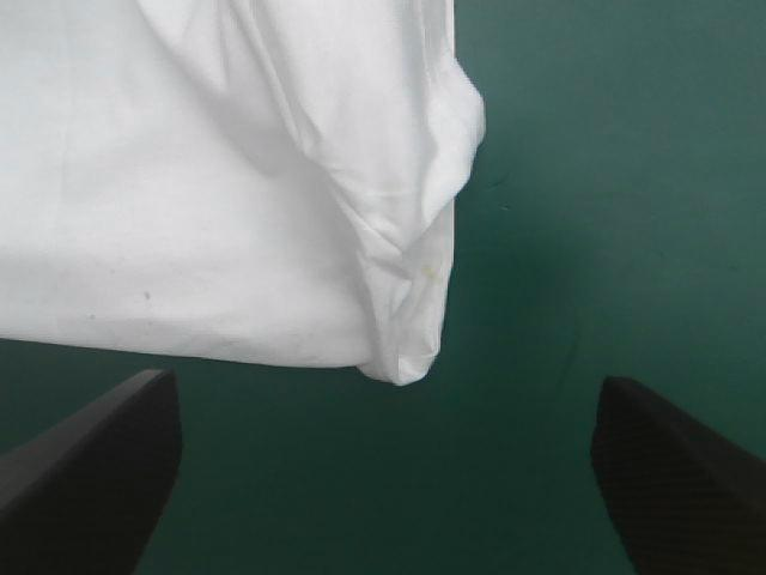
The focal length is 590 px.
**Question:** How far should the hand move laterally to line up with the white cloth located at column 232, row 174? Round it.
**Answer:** Left by 6 cm

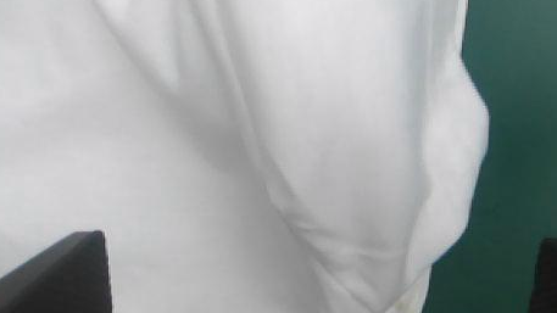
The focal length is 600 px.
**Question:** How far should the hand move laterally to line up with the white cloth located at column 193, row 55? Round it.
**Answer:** Left by 3 cm

